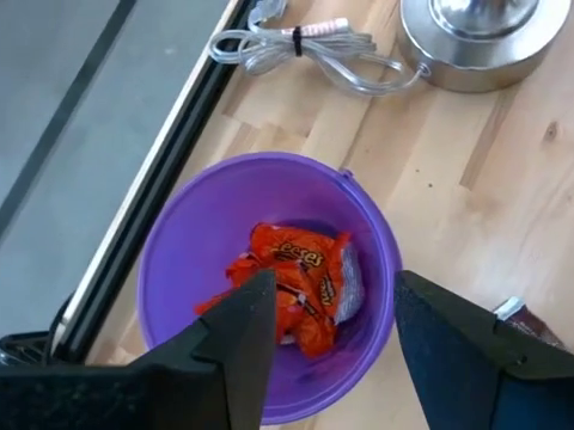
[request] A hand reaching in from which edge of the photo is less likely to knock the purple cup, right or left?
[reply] Right
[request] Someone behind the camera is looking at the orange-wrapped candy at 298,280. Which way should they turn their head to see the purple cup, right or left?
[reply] Left
